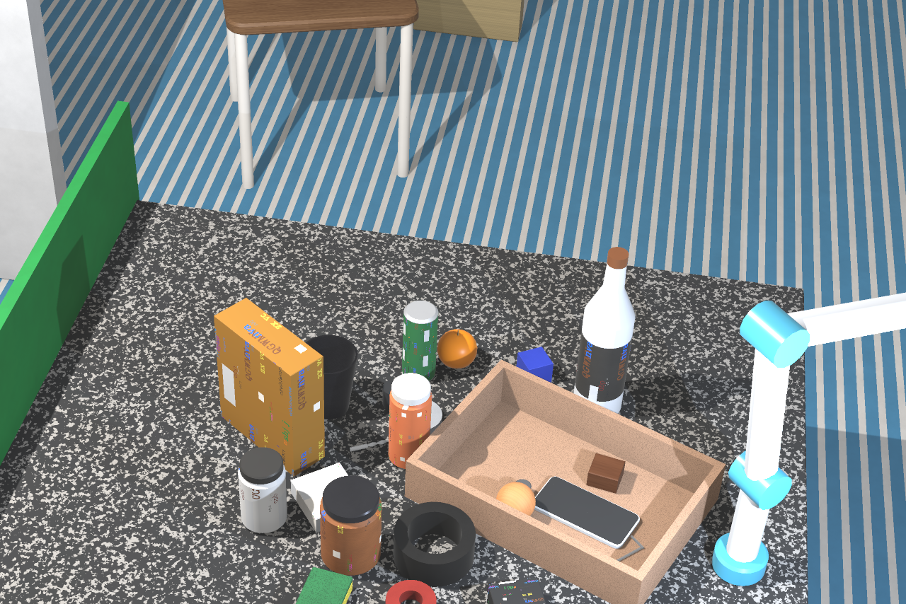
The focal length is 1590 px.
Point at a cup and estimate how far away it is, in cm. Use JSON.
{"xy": [336, 372], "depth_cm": 235.3}
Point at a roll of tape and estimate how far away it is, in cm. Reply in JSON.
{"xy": [434, 524], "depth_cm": 225.2}
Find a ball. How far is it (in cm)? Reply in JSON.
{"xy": [517, 497], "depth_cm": 225.0}
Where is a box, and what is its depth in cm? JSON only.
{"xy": [270, 385], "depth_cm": 225.9}
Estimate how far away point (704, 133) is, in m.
4.119
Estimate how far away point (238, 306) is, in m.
2.307
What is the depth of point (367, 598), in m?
2.174
